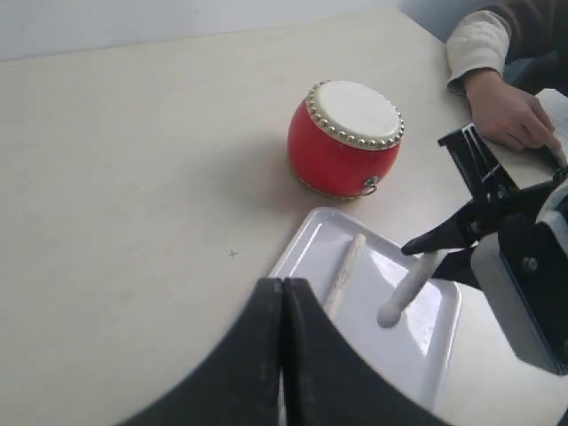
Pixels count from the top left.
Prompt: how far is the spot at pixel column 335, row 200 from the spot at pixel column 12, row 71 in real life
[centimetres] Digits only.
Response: 43

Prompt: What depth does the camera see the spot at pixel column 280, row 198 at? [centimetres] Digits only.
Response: 53

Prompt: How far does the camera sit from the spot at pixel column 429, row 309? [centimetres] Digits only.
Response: 48

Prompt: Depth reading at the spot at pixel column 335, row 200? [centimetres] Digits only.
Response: 55

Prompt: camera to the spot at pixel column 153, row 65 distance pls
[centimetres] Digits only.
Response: 63

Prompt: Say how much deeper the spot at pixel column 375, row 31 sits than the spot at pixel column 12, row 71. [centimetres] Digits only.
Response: 36

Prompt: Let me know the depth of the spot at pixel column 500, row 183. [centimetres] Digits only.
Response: 31

